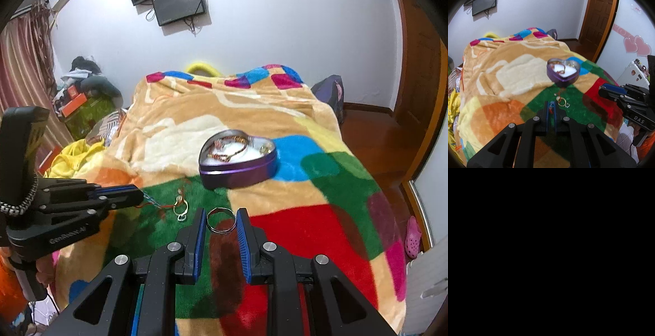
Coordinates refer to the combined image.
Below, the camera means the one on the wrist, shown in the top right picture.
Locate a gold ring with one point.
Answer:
[562,102]

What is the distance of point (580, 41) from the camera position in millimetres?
1852

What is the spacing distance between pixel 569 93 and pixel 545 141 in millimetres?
123

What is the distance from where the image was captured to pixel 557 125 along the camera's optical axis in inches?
2.85

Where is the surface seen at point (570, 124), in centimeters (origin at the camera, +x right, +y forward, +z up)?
(1.8, 6.8, -4.0)

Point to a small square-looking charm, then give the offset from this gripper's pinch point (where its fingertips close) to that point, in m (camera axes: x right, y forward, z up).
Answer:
(567, 105), offset (0.036, 0.040, -0.016)

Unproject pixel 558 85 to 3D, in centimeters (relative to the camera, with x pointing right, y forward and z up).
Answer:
(1.6, 20.5, -0.7)

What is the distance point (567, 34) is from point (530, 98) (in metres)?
1.988

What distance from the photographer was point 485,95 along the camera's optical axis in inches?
5.30

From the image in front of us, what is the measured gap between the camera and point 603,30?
114.3 cm

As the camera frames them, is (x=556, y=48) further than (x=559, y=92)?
Yes

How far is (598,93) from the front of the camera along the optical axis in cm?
13.2

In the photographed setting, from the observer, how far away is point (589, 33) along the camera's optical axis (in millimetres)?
1487

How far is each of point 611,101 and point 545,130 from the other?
0.214 metres

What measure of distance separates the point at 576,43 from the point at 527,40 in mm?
1682

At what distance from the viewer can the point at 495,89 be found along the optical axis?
0.182 meters

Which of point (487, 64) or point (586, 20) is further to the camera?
point (586, 20)

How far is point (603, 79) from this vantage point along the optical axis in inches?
9.27

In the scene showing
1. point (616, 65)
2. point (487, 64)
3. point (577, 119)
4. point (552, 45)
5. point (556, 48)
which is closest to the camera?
point (577, 119)
